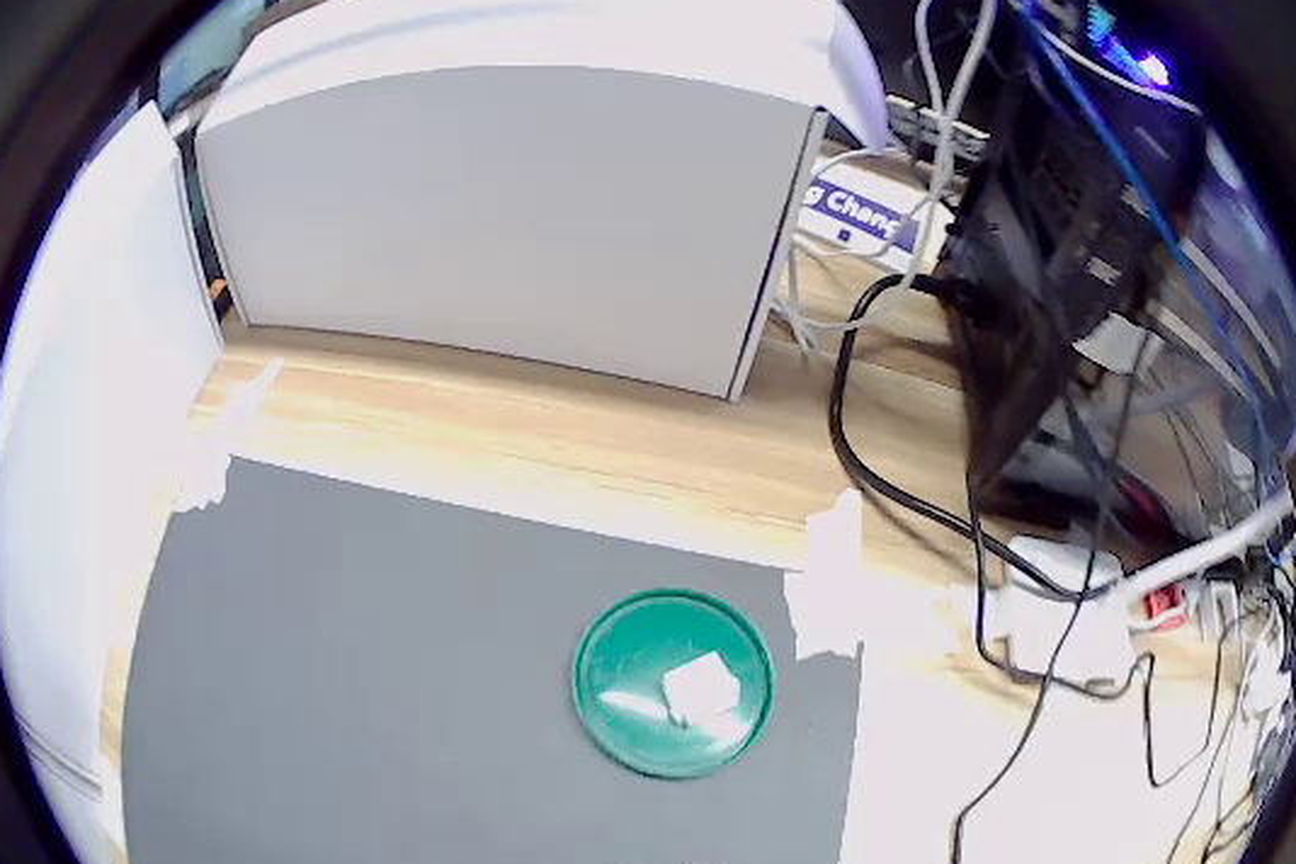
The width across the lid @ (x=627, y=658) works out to 8.6 cm.
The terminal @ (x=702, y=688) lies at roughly 28.9 cm from the camera.
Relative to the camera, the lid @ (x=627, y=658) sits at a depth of 29.3 cm.
